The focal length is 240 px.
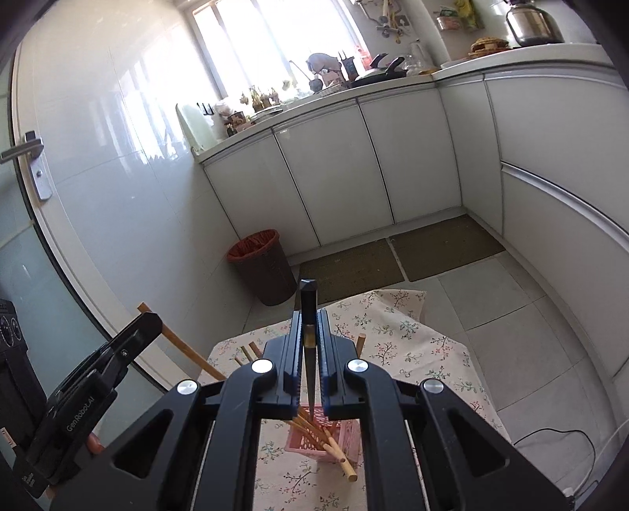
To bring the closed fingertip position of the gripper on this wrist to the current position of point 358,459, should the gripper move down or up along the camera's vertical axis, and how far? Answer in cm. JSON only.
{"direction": "down", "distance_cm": 26.3}

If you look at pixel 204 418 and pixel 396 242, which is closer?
pixel 204 418

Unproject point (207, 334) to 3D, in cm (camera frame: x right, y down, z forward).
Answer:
(-38.1, 27.6, 81.3)

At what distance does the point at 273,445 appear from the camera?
1.076 ft

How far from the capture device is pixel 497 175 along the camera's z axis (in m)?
0.653

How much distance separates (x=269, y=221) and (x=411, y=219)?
727mm

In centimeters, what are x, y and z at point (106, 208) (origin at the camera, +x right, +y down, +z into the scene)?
(-58.5, -14.6, 49.8)

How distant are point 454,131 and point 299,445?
1221 mm

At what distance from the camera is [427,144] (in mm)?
934

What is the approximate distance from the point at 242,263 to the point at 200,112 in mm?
925

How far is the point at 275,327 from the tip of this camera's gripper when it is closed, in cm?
48.5

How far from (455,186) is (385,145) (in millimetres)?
429

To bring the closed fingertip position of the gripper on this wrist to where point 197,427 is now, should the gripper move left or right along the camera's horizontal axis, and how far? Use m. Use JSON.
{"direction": "left", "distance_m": 0.035}

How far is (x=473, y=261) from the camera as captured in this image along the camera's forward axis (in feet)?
2.768

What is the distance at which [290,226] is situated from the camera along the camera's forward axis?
1212mm

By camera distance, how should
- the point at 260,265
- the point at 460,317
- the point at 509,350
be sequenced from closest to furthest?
the point at 509,350 < the point at 460,317 < the point at 260,265

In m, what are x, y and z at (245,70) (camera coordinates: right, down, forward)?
(-0.463, -1.353, 1.298)

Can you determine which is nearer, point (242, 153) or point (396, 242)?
point (242, 153)

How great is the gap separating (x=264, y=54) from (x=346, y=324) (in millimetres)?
1796

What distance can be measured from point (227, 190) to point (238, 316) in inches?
24.10

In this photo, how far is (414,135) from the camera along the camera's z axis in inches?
36.19

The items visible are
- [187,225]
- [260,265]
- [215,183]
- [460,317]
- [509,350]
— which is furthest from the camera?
[215,183]

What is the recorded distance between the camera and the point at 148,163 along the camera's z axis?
698 mm

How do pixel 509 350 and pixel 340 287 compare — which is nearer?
pixel 509 350

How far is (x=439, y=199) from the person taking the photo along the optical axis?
3.539 ft

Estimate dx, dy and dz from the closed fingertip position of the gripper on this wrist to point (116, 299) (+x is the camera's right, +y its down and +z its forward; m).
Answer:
(-0.424, 0.050, 0.268)

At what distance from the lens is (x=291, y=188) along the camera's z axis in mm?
1101
